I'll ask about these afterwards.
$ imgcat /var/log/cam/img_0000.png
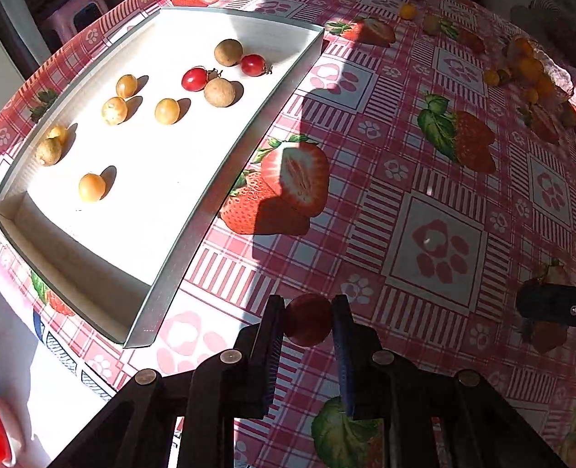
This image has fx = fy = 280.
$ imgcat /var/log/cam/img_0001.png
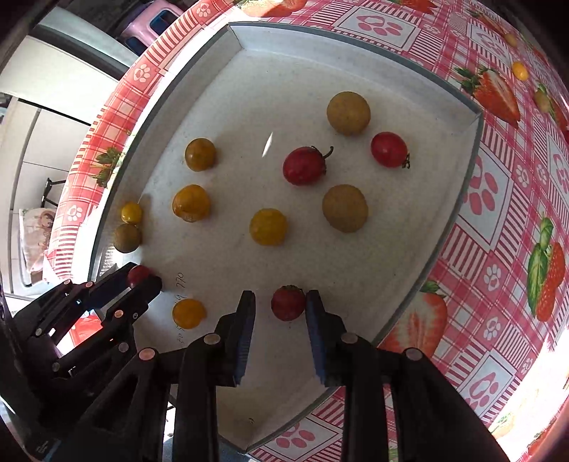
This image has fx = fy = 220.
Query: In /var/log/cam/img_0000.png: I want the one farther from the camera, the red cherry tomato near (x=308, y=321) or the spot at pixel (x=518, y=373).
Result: spot at pixel (x=518, y=373)
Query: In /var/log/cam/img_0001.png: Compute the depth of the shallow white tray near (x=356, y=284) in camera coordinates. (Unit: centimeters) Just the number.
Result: 12.1
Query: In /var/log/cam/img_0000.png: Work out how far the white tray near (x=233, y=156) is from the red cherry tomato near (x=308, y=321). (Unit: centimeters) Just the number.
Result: 10.5
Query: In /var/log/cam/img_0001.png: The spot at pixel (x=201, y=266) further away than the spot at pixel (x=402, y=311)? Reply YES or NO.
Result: YES
